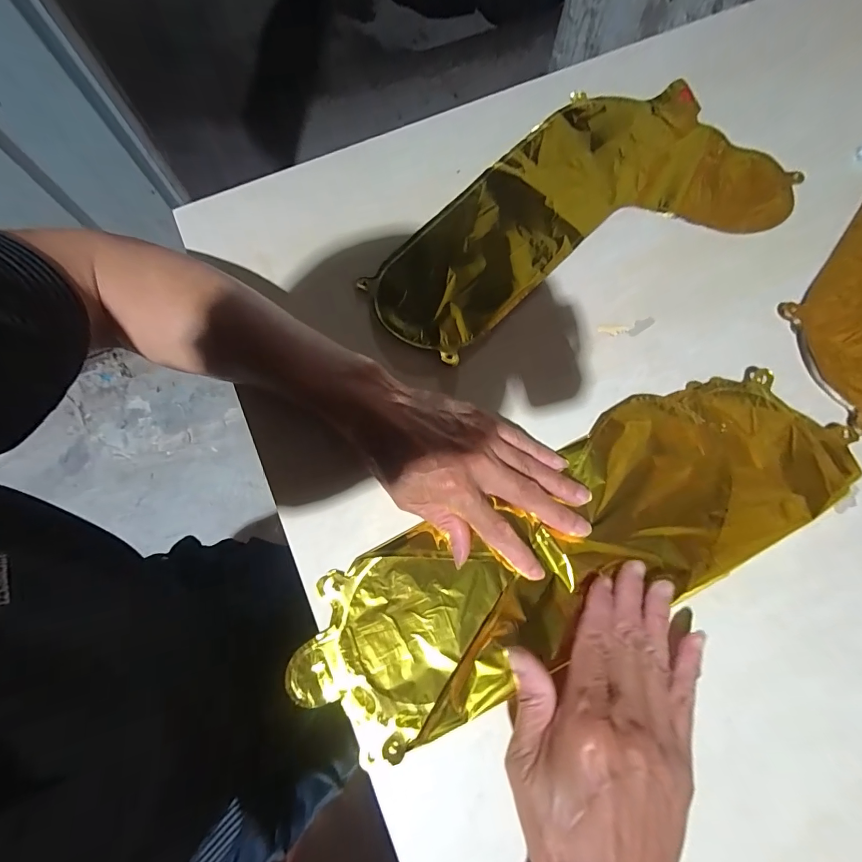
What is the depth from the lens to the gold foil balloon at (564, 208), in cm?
38.0
